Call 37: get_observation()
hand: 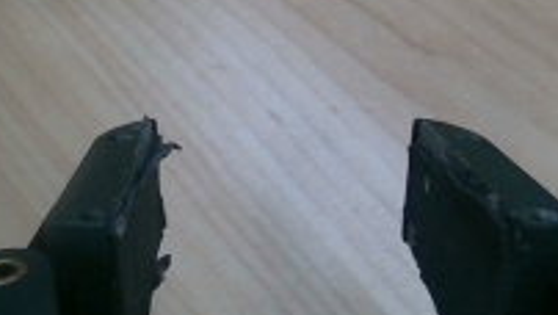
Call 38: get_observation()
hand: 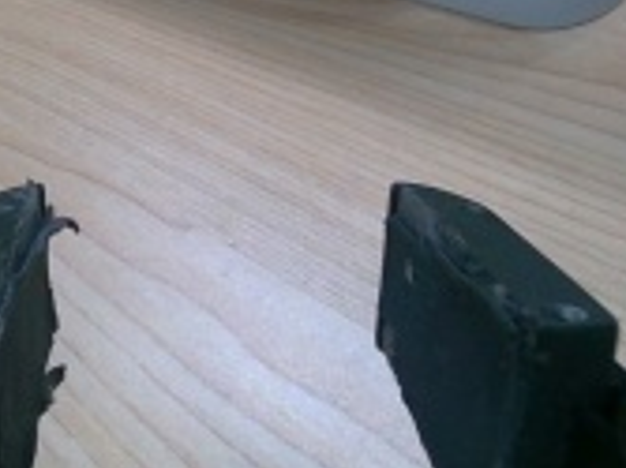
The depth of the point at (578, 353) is 0.076 meters.
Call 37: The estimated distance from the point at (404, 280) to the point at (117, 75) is 0.106 meters.
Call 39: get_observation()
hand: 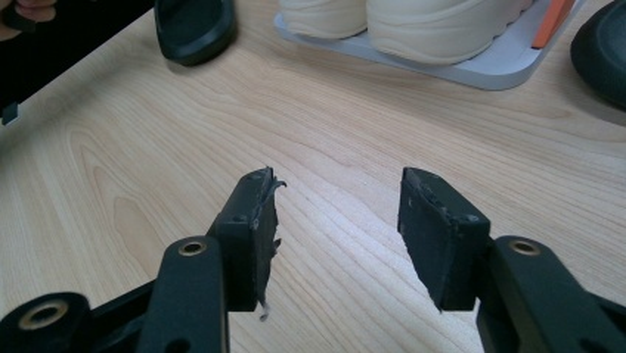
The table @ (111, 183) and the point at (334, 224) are 0.207 meters apart.
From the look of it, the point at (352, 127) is 0.227 meters from the camera.
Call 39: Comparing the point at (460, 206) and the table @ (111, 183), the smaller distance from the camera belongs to the point at (460, 206).
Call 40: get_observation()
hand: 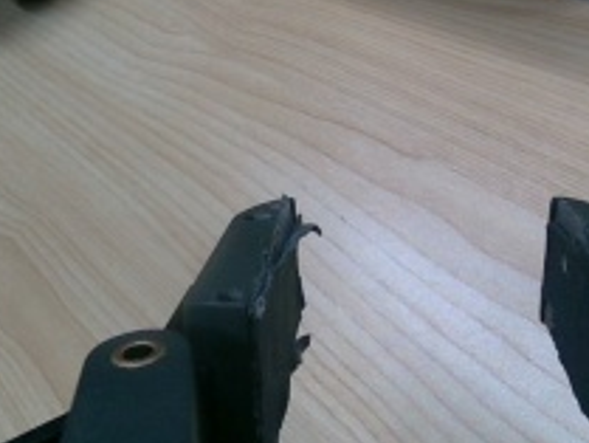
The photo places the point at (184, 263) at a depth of 0.225 meters.
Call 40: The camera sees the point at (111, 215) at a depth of 0.254 meters.
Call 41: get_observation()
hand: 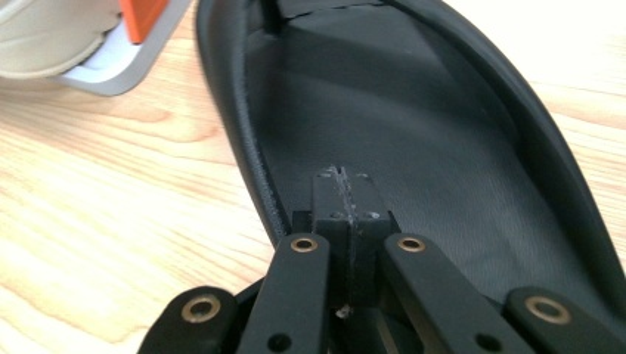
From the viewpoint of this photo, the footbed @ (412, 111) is 0.149 meters away.
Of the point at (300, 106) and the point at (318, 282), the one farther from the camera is the point at (300, 106).
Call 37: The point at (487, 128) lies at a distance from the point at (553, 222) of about 0.102 meters.
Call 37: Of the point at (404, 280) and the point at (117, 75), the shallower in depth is the point at (404, 280).
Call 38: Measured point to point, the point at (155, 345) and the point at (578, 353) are 0.132 meters apart.
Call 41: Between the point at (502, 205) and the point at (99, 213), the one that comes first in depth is the point at (502, 205).
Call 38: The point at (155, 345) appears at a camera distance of 0.192 meters.
